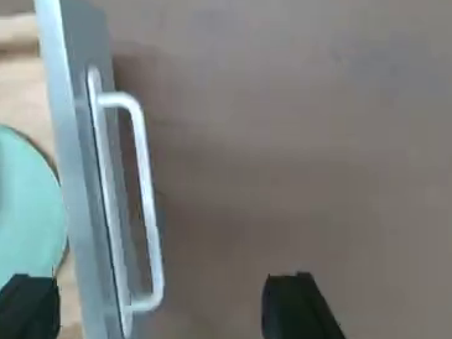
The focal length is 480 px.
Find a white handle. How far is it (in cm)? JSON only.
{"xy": [100, 102], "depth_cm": 34.2}
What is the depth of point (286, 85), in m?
0.592
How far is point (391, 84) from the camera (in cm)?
58.8
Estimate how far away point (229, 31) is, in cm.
58.5
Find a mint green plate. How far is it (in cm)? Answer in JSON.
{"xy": [19, 235], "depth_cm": 45.3}
